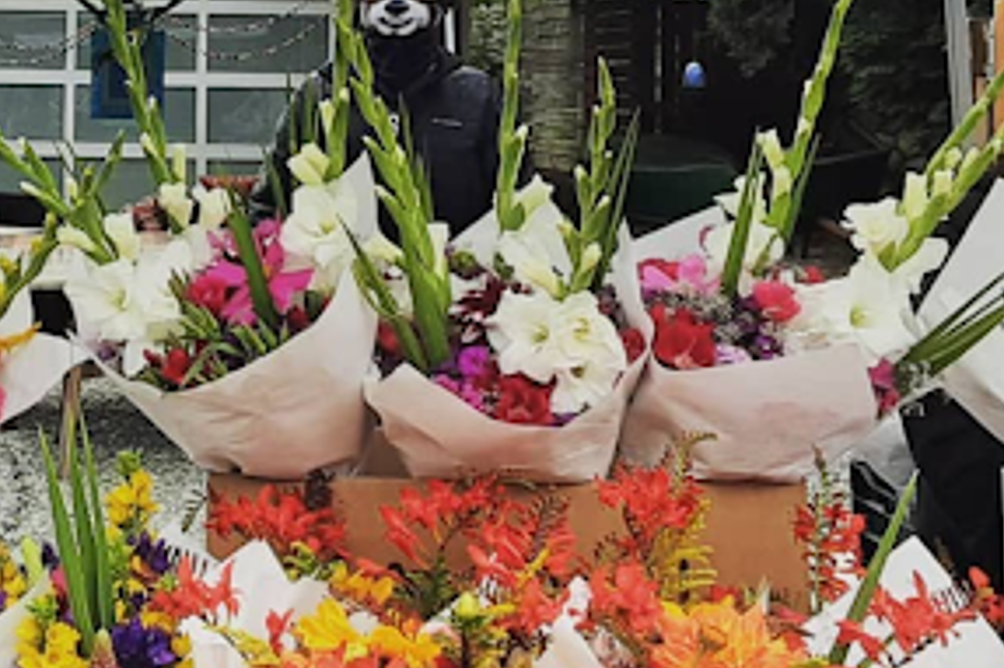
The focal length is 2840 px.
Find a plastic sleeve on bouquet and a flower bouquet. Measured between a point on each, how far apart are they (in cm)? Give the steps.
Plastic sleeve on bouquet: pixel (502, 442), depth ≈ 303.1 cm
Flower bouquet: pixel (502, 299), depth ≈ 311.0 cm
Difference across the image ≈ 14.3 cm
Depth difference = 311.0 - 303.1 = 7.9 cm
Distance = √(difference across the image² + depth difference²) = √(14.3² + 7.9²) = 16.3 cm
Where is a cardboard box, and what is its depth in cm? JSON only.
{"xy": [725, 526], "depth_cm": 315.2}
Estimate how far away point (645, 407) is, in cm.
312.9
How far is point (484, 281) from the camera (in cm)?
315.2
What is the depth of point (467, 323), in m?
3.14
